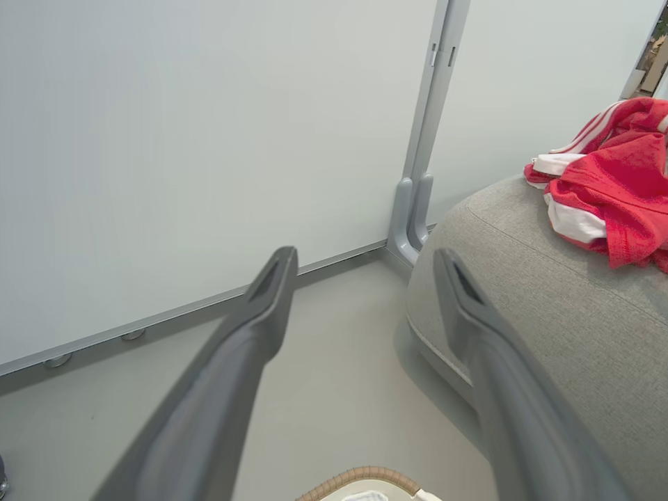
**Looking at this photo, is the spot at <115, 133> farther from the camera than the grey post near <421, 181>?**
Nope.

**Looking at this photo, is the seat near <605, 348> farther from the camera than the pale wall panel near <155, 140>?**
Nope.

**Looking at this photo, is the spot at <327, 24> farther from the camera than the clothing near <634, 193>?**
Yep.

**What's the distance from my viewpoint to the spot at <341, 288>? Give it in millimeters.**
785 millimeters.

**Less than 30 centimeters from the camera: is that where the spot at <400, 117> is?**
Nope.

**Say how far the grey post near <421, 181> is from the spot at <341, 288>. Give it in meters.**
0.311 meters.

